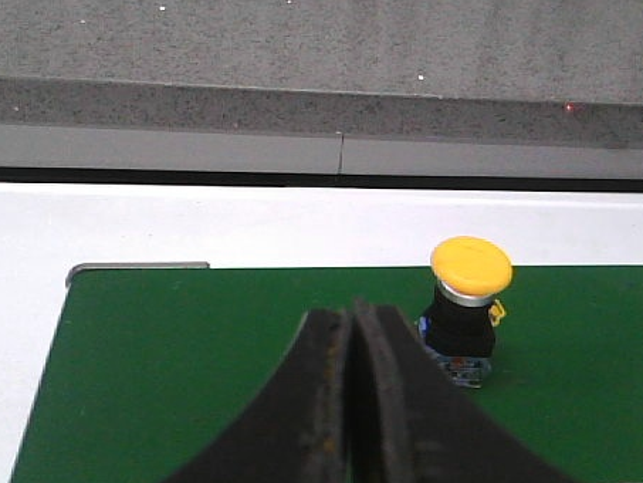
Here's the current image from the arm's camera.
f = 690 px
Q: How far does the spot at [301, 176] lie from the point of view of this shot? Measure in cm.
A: Approx. 61.9 cm.
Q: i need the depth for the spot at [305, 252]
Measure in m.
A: Approx. 0.545 m.
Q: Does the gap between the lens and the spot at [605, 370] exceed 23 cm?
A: Yes.
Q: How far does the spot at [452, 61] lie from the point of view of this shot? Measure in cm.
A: Approx. 61.1 cm.
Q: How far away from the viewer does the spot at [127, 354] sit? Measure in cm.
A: Approx. 36.9 cm.
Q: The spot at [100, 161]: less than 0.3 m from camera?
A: No.
